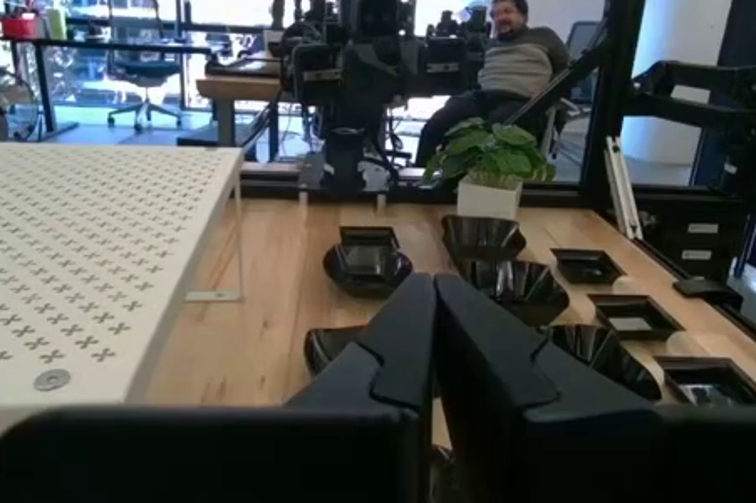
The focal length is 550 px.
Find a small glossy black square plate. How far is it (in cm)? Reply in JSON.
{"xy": [634, 316], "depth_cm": 49.4}
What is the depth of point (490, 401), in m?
0.069
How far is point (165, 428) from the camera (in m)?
0.035
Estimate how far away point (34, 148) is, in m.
0.423
